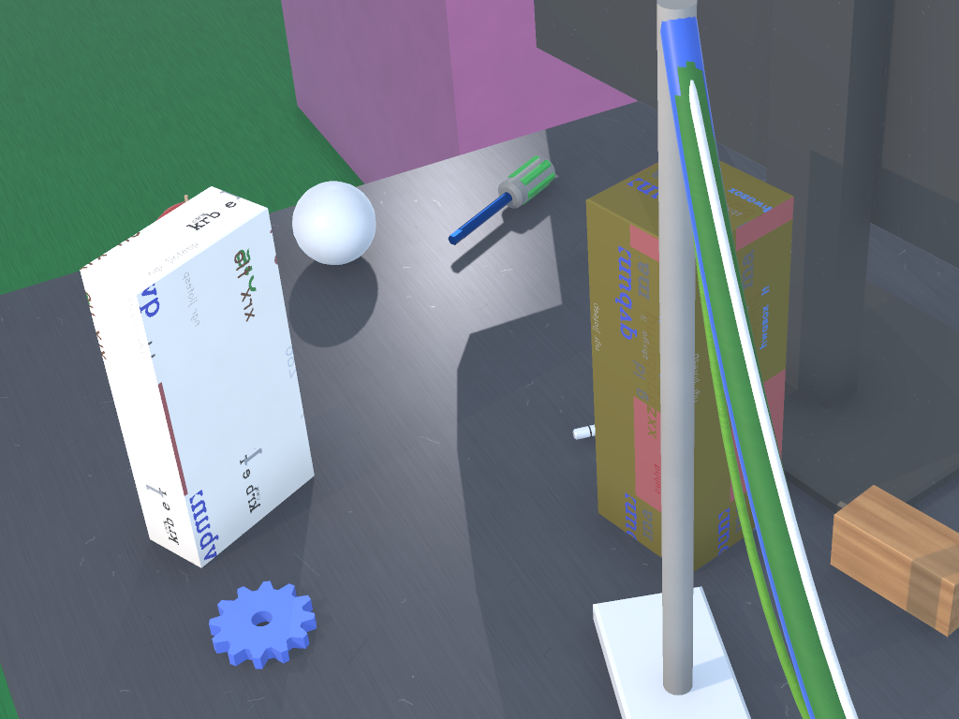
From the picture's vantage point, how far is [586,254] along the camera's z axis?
1.14 m

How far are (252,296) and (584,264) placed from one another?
317 mm

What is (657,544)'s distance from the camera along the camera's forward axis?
89.8 centimetres

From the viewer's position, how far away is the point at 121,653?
0.88 meters

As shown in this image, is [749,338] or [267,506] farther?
[267,506]

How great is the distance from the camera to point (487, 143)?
92.69 inches

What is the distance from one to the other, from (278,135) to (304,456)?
6.853ft

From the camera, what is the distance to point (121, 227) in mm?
2776

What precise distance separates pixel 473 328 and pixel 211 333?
0.26 m

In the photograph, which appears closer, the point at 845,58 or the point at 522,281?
the point at 845,58

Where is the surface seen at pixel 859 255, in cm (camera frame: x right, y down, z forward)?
(20.9, -5.7, 92.4)

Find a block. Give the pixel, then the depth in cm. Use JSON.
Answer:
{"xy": [900, 556], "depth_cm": 84.2}

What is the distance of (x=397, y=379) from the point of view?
1045 millimetres

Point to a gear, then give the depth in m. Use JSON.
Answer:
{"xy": [268, 638], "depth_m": 0.865}

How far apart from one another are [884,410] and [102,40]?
2.65 metres

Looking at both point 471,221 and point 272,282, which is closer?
point 272,282

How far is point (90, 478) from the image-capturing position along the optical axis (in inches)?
38.96

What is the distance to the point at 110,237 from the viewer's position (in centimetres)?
275.3

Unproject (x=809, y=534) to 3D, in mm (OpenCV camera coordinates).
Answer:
(178, 94, 909)
